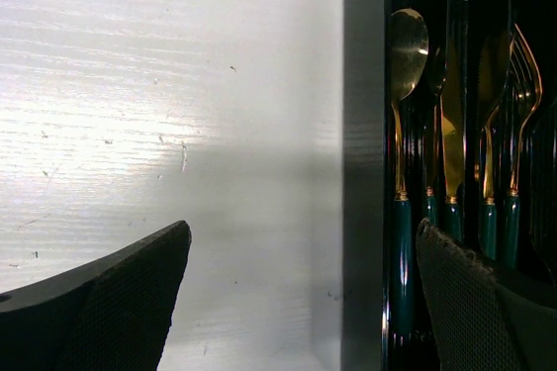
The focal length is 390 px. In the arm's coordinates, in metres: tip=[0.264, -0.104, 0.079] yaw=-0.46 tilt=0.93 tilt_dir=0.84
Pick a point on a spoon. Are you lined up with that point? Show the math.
Spoon: pixel (408, 28)
Where the gripper would land, going straight down: (262, 214)
Error right in the image: about 0.067 m
Error up in the image: about 0.098 m
Image right, in the arm's axes = (cos(yaw), sin(yaw)) = (cos(-0.46), sin(-0.46)) = (0.896, -0.444)
Image up, in the arm's axes = (-sin(yaw), cos(yaw)) = (0.444, 0.896)
Move = error right * image right + error up * image up = 0.067 * (0.896, -0.444) + 0.098 * (0.444, 0.896) = (0.104, 0.058) m
New position = tip + move = (0.264, -0.104) + (0.104, 0.058) = (0.368, -0.046) m
Distance to move = sqrt(0.104^2 + 0.058^2) = 0.119 m
Lined up (within 0.02 m)? 0.119 >= 0.02, so no
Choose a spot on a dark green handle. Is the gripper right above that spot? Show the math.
Dark green handle: pixel (403, 302)
Where the gripper would land, going straight down: (262, 214)
Error right in the image: about 0.079 m
Error up in the image: about -0.051 m
Image right, in the arm's axes = (cos(yaw), sin(yaw)) = (cos(-0.46), sin(-0.46)) = (0.896, -0.444)
Image up, in the arm's axes = (-sin(yaw), cos(yaw)) = (0.444, 0.896)
Move = error right * image right + error up * image up = 0.079 * (0.896, -0.444) + (-0.051) * (0.444, 0.896) = (0.048, -0.081) m
New position = tip + move = (0.264, -0.104) + (0.048, -0.081) = (0.312, -0.185) m
Distance to move = sqrt(0.048^2 + (-0.081)^2) = 0.094 m
Lined up (within 0.02 m)? 0.094 >= 0.02, so no
